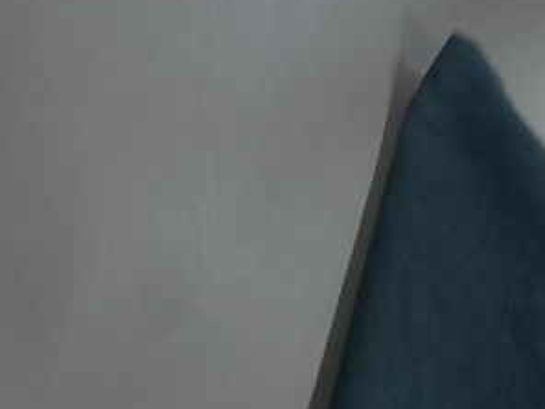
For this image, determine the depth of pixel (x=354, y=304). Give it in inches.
12.1 inches
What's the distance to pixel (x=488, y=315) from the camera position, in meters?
0.342 meters
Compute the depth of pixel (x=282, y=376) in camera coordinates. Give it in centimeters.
28.2 centimeters
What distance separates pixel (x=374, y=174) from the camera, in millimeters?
328 millimeters
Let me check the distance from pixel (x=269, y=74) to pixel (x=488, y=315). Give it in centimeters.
13.0 centimeters
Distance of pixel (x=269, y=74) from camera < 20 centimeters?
no
